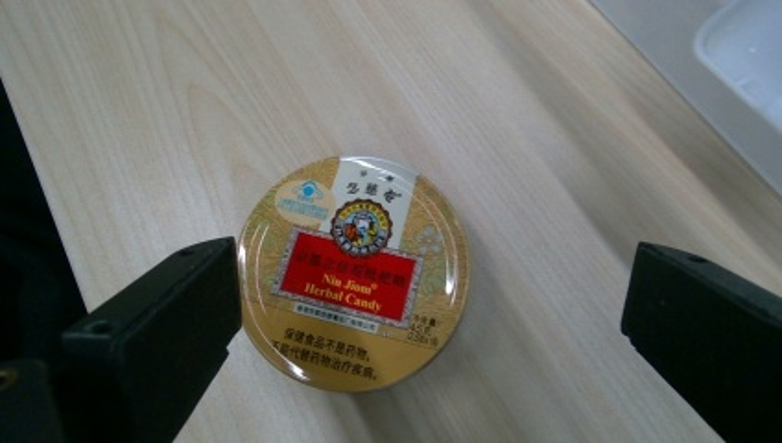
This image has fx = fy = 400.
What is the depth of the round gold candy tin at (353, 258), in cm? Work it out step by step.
Physical span ≈ 6.7 cm
Endpoints: (353, 157), (353, 390)
Span in pixels = 390 − 157 = 233 px
Depth = focal length × physical span / span in pixels = 400 × 6.7 / 233 = 11.5 cm
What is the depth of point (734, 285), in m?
0.067
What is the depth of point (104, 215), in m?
0.149
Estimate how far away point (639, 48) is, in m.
0.161
